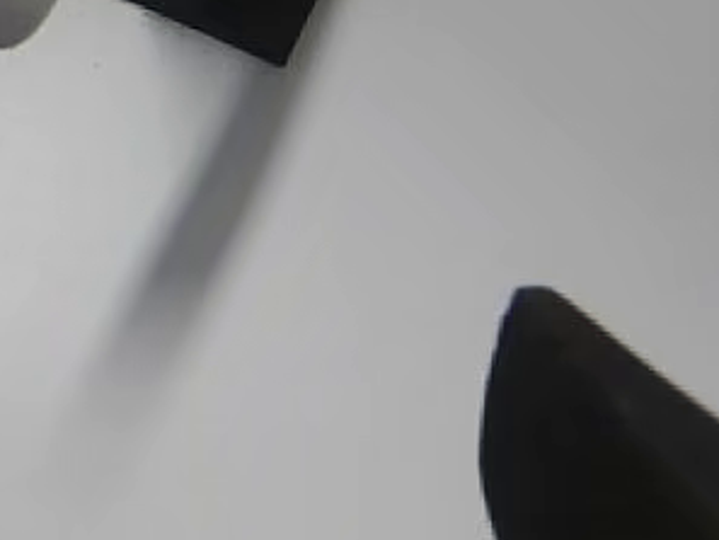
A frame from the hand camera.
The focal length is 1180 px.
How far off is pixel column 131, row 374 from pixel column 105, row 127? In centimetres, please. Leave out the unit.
7.2
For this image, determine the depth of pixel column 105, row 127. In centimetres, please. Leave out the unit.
33.3
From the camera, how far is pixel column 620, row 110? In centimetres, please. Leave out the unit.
36.4
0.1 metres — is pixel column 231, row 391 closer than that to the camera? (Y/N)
N
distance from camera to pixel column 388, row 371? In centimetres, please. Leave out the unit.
32.9
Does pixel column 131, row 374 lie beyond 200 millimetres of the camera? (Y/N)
Y
